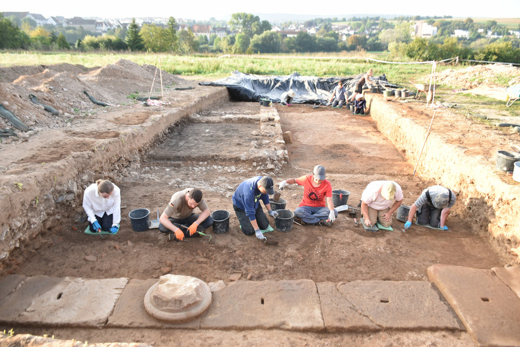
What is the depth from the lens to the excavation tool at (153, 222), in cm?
462.5
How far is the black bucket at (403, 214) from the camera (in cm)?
514.1
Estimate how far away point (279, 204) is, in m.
5.29
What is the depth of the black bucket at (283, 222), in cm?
464.5
